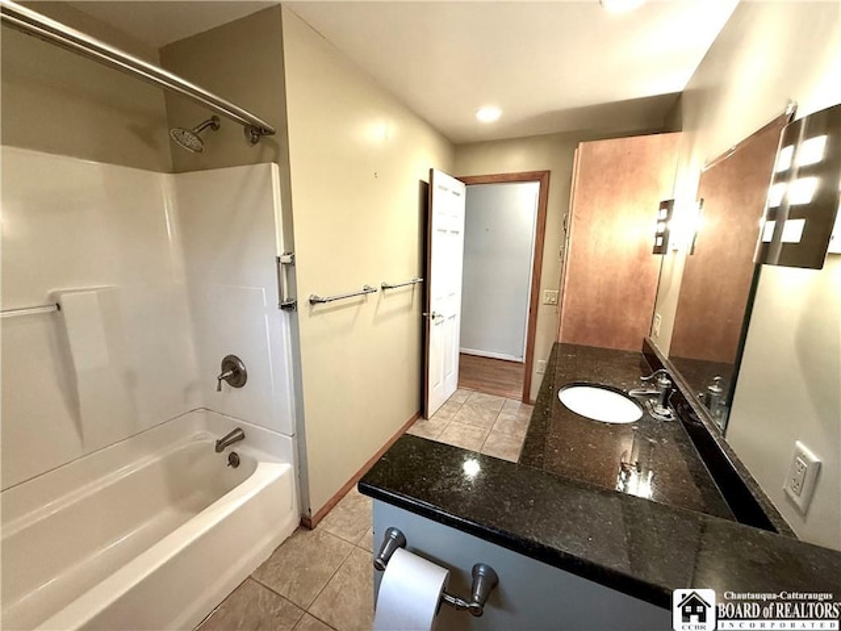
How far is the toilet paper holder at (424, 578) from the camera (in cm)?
58.2
